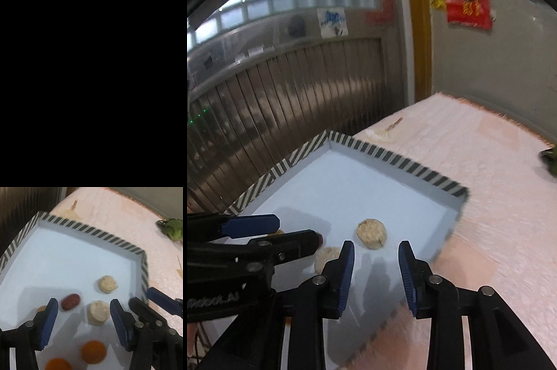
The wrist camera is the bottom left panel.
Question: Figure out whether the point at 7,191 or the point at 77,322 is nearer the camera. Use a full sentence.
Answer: The nearer to the camera, of the point at 77,322 and the point at 7,191, is the point at 77,322.

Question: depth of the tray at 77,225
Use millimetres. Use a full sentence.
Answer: The tray at 77,225 lies at roughly 201 millimeters from the camera.

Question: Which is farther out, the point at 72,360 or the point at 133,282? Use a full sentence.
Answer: Of the point at 72,360 and the point at 133,282, the more remote from the camera is the point at 133,282.

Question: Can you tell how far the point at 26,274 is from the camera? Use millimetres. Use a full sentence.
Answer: Looking through the camera, the point at 26,274 is about 164 millimeters away.

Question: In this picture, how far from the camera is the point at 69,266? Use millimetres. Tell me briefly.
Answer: The camera depth at the point at 69,266 is 192 millimeters.

